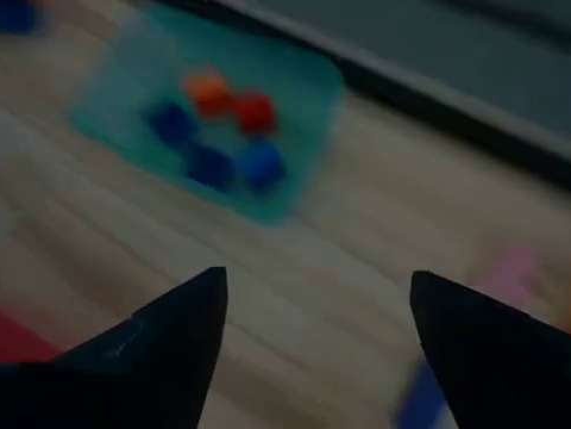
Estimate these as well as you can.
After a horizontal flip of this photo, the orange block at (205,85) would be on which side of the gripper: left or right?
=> right
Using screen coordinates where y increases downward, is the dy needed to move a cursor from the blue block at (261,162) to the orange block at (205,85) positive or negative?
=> negative
